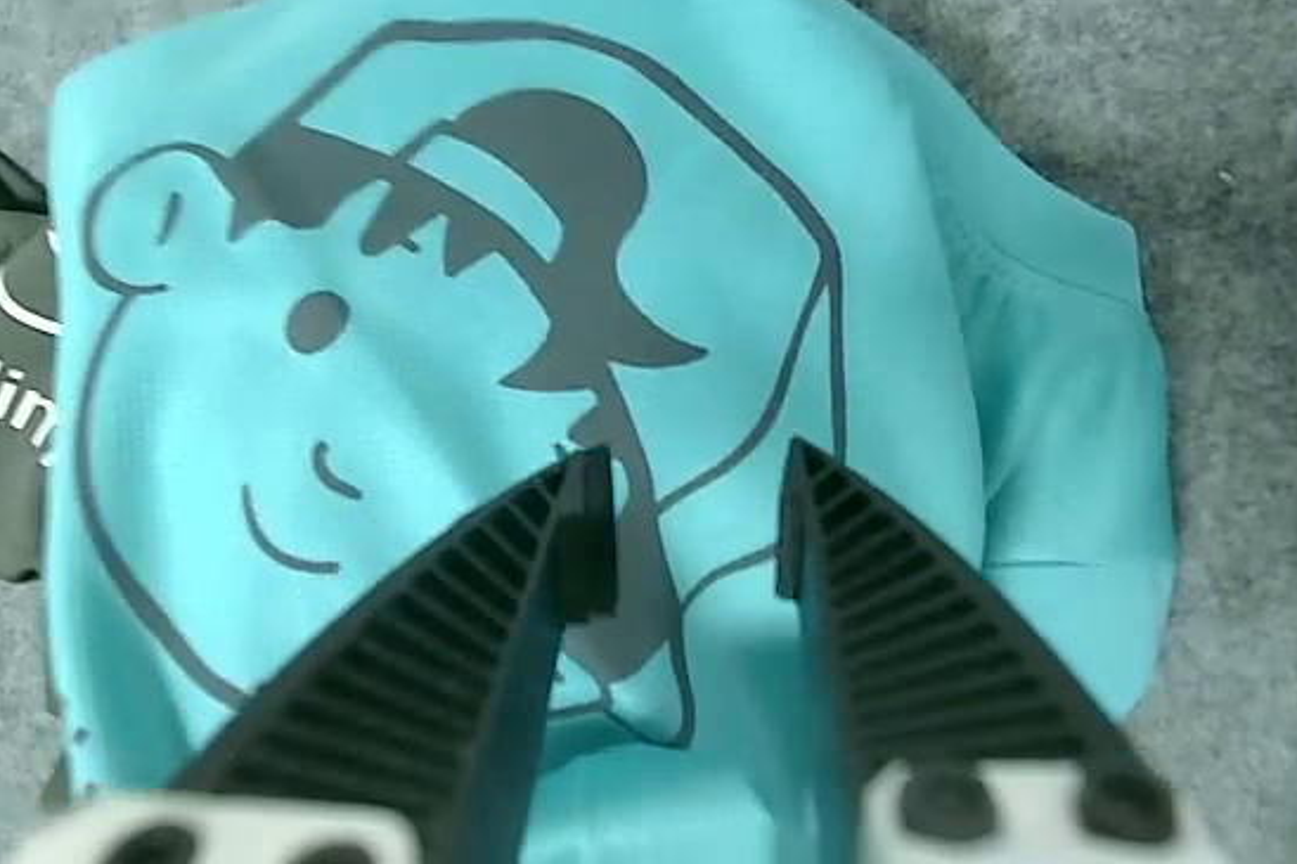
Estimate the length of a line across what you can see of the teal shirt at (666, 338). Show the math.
True span: about 20.1 cm
Edges: (62, 338), (1156, 338)
Apparent span = 1156 - 62 = 1094 px
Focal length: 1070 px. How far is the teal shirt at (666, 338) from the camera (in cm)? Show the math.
Depth = focal length * true span / apparent span = 1070 * 20.1 / 1094 = 19.7 cm
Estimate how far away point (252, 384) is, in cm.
16.8
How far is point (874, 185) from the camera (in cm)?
19.3
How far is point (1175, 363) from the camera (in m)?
0.240
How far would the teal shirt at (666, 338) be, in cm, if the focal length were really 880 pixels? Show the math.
Depth = focal length * true span / apparent span = 880 * 20.1 / 1094 = 16.2 cm
